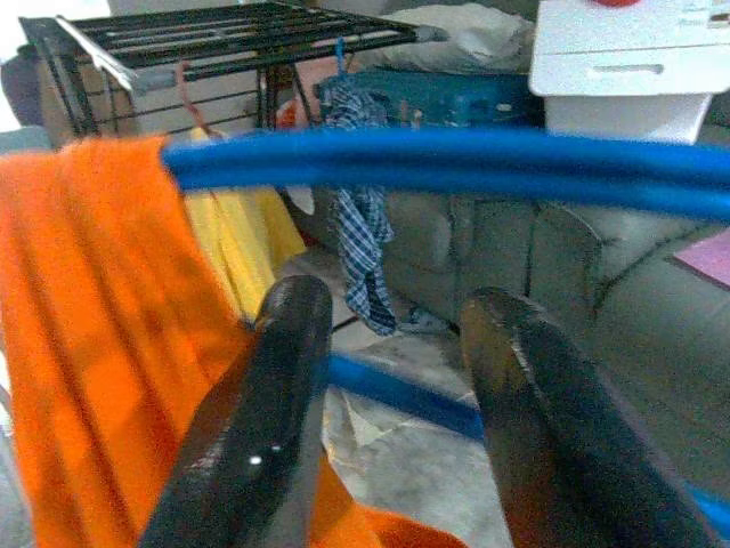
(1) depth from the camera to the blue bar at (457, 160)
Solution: 79 millimeters or so.
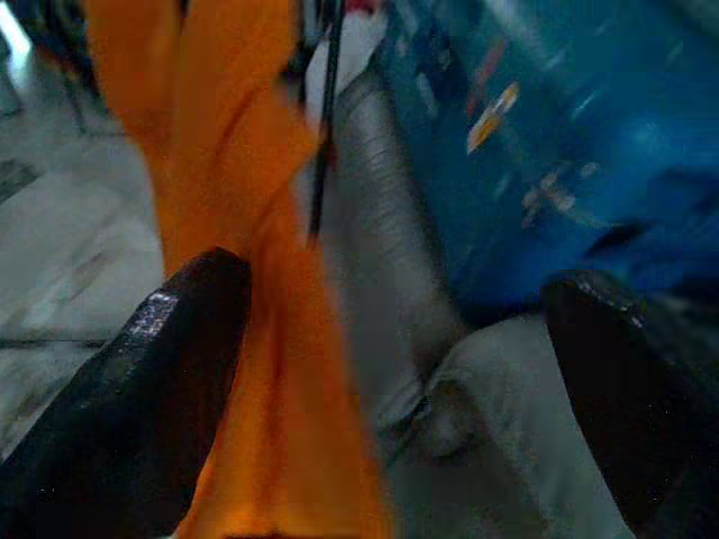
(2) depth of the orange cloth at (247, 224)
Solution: 93 millimeters or so.
